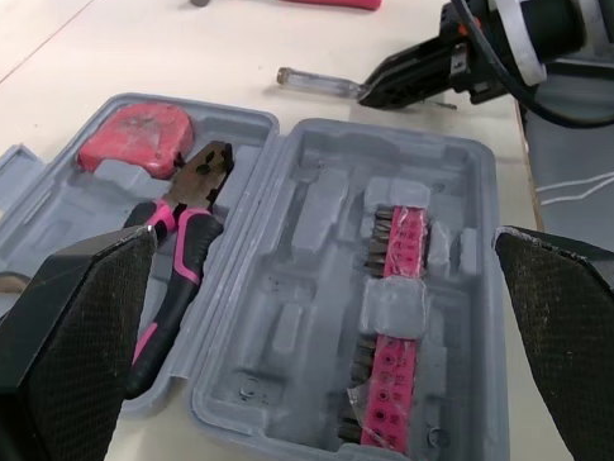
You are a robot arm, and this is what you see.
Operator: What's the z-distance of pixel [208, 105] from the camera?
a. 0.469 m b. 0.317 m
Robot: b
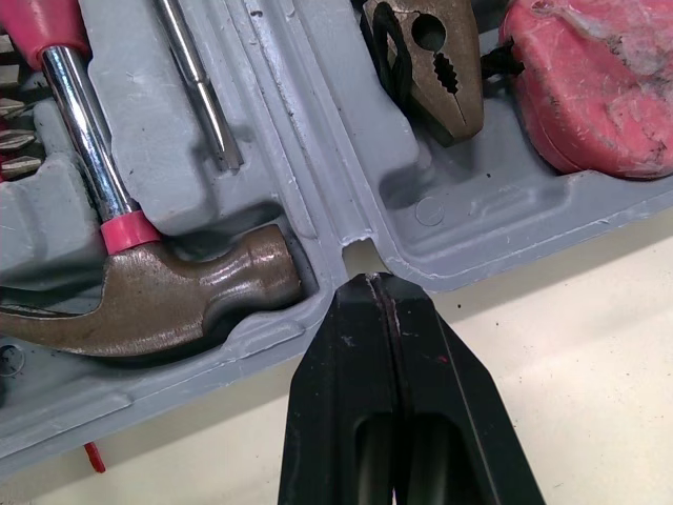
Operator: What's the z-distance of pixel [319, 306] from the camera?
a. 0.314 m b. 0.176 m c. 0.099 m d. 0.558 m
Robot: c
